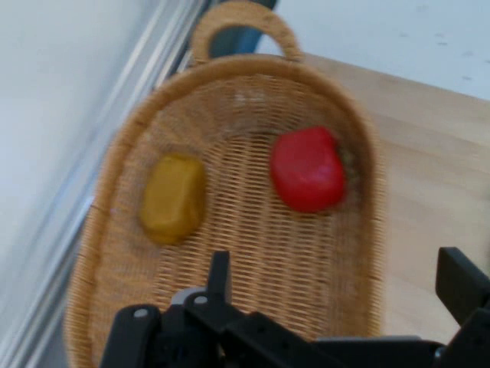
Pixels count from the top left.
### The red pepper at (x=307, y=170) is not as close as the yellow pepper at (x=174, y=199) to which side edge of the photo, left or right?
left

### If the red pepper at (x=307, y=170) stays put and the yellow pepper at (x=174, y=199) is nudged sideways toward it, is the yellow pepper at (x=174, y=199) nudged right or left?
right

